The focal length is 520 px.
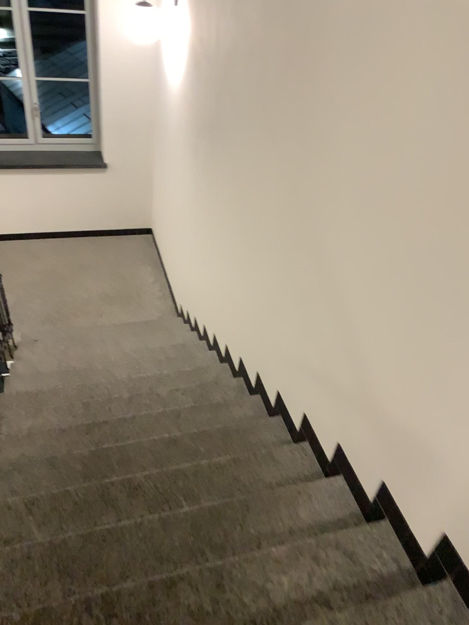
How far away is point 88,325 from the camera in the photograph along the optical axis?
4930mm

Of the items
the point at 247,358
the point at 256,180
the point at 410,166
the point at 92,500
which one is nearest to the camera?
the point at 410,166

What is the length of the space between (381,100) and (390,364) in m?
0.91

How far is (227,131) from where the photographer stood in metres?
3.44

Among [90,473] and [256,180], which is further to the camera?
[256,180]

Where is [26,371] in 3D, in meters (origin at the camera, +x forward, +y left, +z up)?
(3.89, 1.55, -0.49)

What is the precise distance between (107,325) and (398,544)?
3.62 meters

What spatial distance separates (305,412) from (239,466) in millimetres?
425

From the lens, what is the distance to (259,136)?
2877mm

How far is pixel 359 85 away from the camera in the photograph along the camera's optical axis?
6.17 ft

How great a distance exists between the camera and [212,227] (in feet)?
13.0

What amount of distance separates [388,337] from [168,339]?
114 inches

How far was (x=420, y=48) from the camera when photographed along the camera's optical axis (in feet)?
5.09

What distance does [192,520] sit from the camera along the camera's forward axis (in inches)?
80.8

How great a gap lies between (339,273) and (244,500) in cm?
103

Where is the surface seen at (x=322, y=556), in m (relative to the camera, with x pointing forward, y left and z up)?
(1.80, -0.31, -0.87)

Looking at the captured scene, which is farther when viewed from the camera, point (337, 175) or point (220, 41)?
point (220, 41)

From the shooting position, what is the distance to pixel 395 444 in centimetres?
187

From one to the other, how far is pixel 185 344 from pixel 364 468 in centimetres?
254

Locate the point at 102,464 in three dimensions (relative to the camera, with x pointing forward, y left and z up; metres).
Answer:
(2.49, 0.63, -0.76)

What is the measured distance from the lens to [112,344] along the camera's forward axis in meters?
4.42

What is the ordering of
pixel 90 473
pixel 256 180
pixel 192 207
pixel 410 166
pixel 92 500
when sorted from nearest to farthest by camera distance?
pixel 410 166 < pixel 92 500 < pixel 90 473 < pixel 256 180 < pixel 192 207

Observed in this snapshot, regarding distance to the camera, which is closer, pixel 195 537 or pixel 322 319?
pixel 195 537
